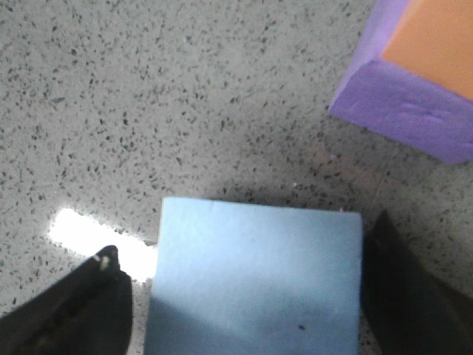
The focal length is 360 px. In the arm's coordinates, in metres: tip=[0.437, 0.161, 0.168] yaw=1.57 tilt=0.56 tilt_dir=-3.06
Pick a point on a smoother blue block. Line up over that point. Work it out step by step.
Smoother blue block: at (259, 280)
Going straight down, the gripper lands at: (243, 268)
Offset right in the picture ≈ 0.005 m
Offset up in the picture ≈ -0.003 m
Picture right, in the arm's axes = (cos(yaw), sin(yaw)) = (cos(1.57), sin(1.57)) = (0.001, 1.000)
Picture up, in the arm's axes = (-sin(yaw), cos(yaw)) = (-1.000, 0.001)
Move = offset right × picture right + offset up × picture up = 0.005 × (0.001, 1.000) + (-0.003) × (-1.000, 0.001) = (0.003, 0.005) m
Goal = tip + move = (0.437, 0.161) + (0.003, 0.005) = (0.440, 0.166) m
Length of the move = √(0.003² + 0.005²) = 0.006 m
Lined up already (within 0.02 m)? 0.006 < 0.02, so yes
